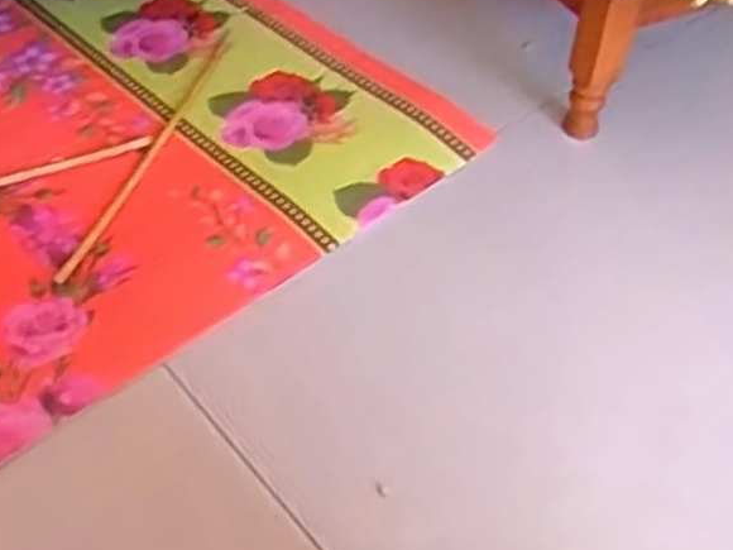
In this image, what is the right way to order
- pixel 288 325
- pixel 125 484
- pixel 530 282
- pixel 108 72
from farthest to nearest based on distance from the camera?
pixel 108 72 → pixel 530 282 → pixel 288 325 → pixel 125 484

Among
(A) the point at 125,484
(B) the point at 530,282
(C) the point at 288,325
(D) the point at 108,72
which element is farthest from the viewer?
(D) the point at 108,72

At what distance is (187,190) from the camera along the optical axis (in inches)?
43.85

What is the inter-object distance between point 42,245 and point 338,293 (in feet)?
1.062

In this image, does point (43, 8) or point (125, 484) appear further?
point (43, 8)

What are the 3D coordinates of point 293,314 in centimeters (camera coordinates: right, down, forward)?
(-7.3, 3.9, 98.6)

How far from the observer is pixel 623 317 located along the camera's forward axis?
1.066 meters

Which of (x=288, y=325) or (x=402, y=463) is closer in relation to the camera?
(x=402, y=463)

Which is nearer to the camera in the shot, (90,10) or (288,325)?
(288,325)

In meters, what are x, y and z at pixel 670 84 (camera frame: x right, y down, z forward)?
(0.355, -0.226, 1.203)

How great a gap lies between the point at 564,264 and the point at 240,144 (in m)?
0.399

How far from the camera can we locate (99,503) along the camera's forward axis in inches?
34.11

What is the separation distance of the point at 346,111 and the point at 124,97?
28.2 cm

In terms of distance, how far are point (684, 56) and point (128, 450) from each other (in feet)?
2.581

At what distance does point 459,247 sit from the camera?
108.2 cm

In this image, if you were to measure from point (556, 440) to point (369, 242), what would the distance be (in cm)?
29.1

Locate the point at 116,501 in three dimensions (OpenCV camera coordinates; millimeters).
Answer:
(-222, 200, 872)

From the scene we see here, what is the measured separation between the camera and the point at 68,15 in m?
1.369

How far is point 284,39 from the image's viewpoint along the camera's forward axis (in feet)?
4.386

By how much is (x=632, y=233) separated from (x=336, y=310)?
380 mm

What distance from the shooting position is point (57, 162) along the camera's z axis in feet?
3.730

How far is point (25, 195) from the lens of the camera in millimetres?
1093

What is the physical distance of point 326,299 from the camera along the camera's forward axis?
100.9 centimetres
